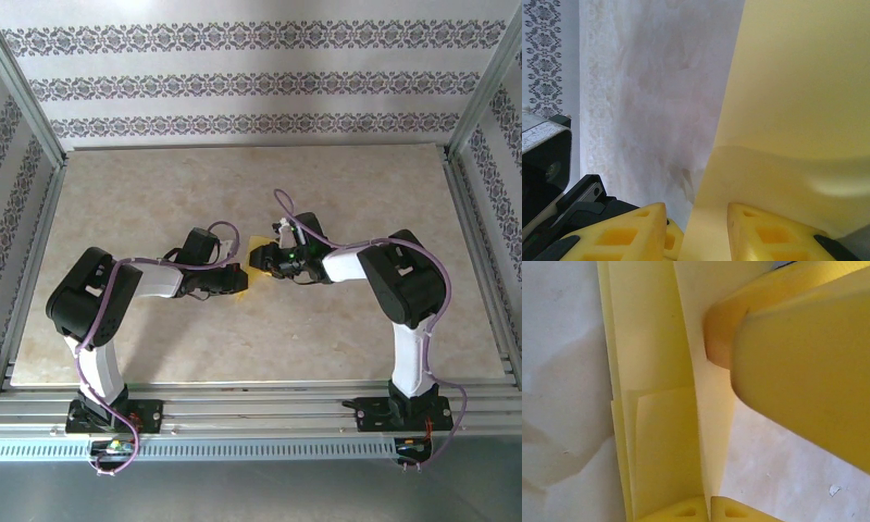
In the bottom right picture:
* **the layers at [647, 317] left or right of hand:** left
